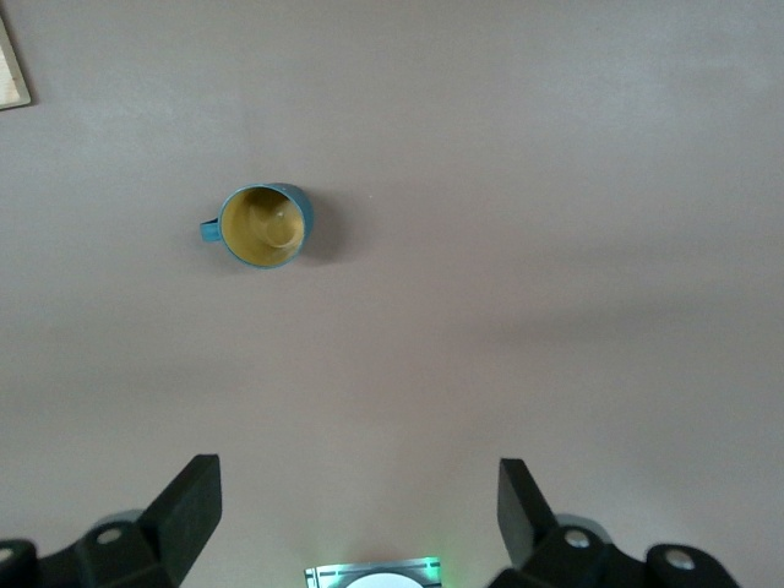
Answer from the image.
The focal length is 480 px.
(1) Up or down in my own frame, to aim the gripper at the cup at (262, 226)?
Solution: In the gripper's own frame, the vertical direction toward the cup at (262, 226) is up.
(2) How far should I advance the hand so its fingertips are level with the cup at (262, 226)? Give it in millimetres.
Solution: 397 mm along the approach axis.
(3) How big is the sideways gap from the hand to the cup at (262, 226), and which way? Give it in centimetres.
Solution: For the cup at (262, 226): 13.8 cm to the left.
